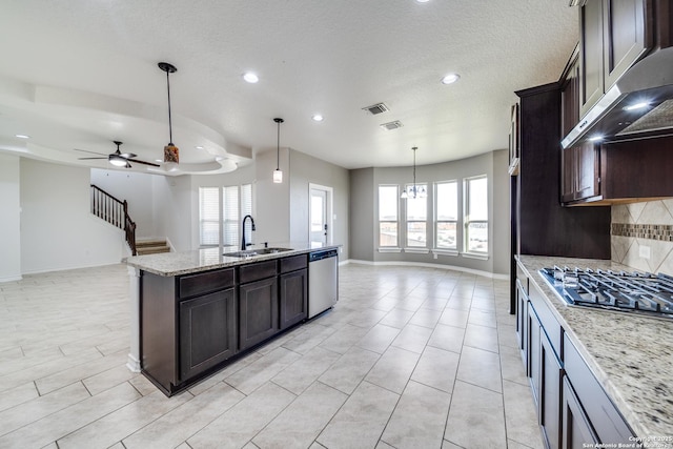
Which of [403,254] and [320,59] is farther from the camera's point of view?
[403,254]

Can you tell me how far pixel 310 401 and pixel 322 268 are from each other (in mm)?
1817

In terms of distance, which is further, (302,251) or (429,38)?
(302,251)

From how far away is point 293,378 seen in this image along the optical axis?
2238mm

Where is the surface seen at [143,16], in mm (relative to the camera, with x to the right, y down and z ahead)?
(-1452, -1566, 2006)

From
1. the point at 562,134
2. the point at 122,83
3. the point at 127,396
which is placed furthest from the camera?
the point at 122,83

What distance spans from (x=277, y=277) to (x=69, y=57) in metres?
2.87

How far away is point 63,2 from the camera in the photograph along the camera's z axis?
189 cm

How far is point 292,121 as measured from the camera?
4.11 metres

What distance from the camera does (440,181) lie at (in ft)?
22.7

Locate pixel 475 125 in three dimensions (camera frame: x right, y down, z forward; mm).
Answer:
(2235, -1586, 4277)

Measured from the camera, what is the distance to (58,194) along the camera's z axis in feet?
22.5

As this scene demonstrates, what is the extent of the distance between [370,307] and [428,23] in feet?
11.2

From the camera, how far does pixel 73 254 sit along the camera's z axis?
7.10 meters

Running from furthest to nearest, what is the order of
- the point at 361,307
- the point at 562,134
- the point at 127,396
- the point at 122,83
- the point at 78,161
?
the point at 78,161 > the point at 361,307 > the point at 122,83 > the point at 562,134 > the point at 127,396

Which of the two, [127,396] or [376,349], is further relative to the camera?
[376,349]

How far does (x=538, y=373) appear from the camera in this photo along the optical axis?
1.59 m

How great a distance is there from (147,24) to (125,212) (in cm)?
817

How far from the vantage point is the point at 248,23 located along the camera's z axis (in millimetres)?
2078

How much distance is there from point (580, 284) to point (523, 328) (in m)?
1.16

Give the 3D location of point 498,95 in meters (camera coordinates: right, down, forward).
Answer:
(1.98, -1.57, 3.24)

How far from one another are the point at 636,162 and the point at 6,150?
9333 millimetres

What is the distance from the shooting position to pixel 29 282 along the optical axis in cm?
560
